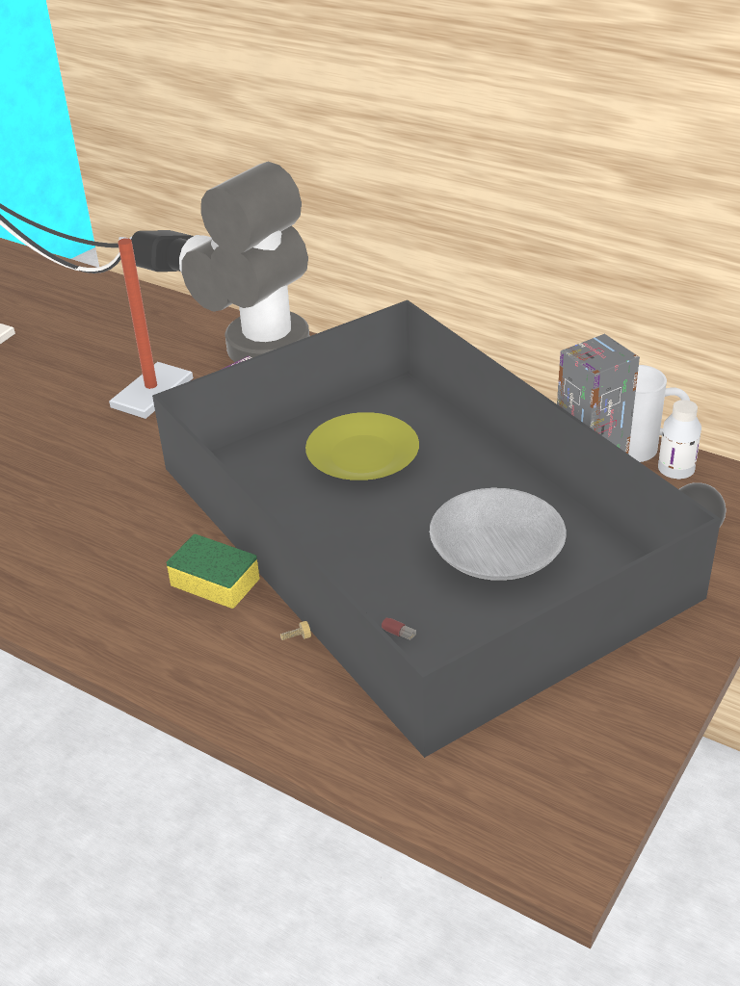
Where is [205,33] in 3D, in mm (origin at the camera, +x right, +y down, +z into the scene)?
(-279, -781, 2076)

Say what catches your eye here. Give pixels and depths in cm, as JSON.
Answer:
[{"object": "sponge", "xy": [213, 570], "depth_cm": 142.7}, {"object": "bowl", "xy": [497, 533], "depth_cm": 150.6}]

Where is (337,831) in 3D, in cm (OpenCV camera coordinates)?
(-5.9, 62.0, 223.8)

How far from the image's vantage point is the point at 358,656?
1298 mm

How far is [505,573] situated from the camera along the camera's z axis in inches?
57.08

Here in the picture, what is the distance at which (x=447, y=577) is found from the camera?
145.5cm

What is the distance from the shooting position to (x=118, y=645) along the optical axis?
1.39 m

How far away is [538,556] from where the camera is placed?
4.811 feet

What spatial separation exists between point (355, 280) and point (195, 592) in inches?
36.46

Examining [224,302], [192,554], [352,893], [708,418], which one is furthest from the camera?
[352,893]

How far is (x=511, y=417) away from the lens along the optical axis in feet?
5.29

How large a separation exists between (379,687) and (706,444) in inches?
36.71

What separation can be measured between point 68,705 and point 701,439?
137.0cm

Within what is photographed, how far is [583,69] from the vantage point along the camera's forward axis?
174.5 centimetres

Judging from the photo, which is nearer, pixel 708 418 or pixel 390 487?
pixel 390 487

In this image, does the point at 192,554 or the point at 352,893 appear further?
the point at 352,893

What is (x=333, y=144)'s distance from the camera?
6.760 feet

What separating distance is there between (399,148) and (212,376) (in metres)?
0.62
